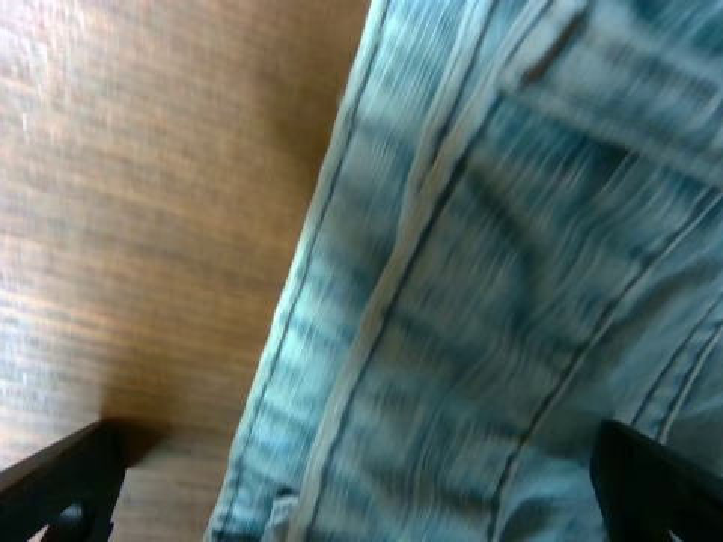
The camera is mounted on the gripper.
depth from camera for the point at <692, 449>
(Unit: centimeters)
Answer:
12.8cm
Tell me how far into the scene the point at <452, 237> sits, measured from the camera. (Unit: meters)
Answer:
0.093m
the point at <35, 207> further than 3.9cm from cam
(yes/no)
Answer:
Yes
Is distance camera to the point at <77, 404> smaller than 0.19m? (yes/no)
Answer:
Yes
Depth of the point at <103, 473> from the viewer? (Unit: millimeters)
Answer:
89mm
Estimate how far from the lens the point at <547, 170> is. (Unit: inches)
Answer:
3.6in
